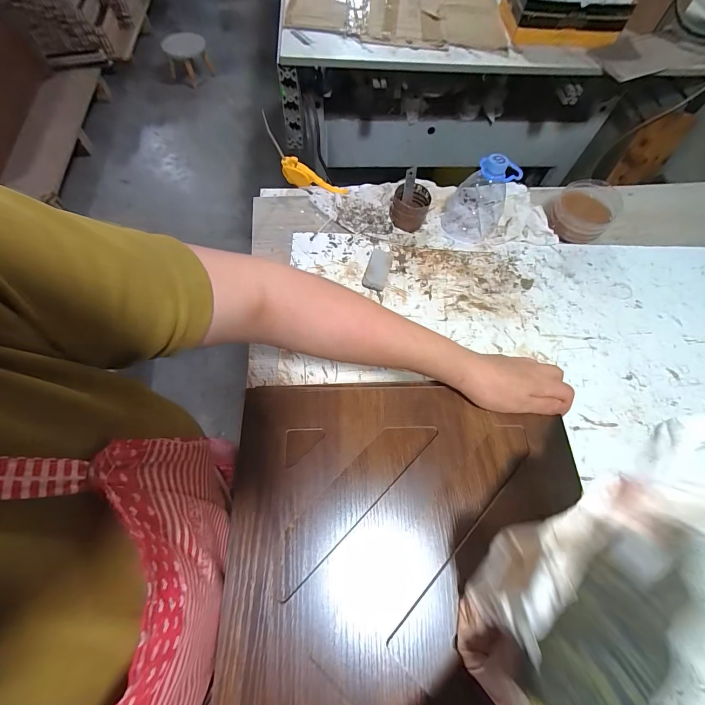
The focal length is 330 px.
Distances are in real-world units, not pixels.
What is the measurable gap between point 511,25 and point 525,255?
954 millimetres

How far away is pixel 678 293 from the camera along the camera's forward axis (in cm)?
57.5

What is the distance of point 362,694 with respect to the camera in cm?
24.8

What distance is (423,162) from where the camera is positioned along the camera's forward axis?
1607 millimetres

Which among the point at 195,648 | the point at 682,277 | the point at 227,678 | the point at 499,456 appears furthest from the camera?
the point at 682,277

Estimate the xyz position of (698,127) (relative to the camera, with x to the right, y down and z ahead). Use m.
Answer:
(1.143, -0.743, 1.081)

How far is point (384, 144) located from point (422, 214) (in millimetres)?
1190

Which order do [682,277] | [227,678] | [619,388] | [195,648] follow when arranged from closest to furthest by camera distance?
[195,648] → [227,678] → [619,388] → [682,277]

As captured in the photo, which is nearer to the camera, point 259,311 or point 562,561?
point 562,561

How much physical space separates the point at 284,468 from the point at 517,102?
172.2 centimetres

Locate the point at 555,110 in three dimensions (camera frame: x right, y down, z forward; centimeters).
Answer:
(85.9, -102.4, 138.7)

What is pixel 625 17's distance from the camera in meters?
0.918

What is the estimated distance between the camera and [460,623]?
0.269m

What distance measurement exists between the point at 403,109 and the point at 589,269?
4.075ft

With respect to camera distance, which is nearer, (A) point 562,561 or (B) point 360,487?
(A) point 562,561

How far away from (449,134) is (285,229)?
1.298 metres

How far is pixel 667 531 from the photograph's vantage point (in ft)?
0.711

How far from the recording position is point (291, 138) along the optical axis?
47.40 inches

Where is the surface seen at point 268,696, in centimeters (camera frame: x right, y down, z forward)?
(-6.3, 25.5, 24.6)

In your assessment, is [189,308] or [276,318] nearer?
[189,308]

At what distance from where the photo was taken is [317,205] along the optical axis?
2.087 ft

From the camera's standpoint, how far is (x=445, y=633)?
26.8 cm

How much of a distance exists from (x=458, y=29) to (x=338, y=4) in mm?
411
